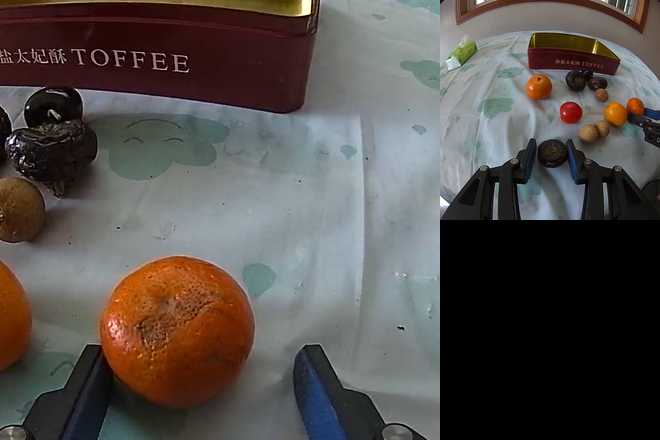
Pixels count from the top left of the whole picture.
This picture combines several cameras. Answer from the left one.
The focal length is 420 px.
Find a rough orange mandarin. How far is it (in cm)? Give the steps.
Pixel: (177, 331)
Edge pixels: (109, 297), (244, 364)
Size in the image = √((244 − 109)² + (364 − 297)²) = 151 px
True size ≈ 3.9 cm
Distance from the camera = focal length × true size ÷ size in the image = 420 × 3.9 ÷ 151 = 10.8 cm
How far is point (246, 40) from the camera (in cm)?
16.0
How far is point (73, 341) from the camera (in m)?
0.130
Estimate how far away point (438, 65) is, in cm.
22.8
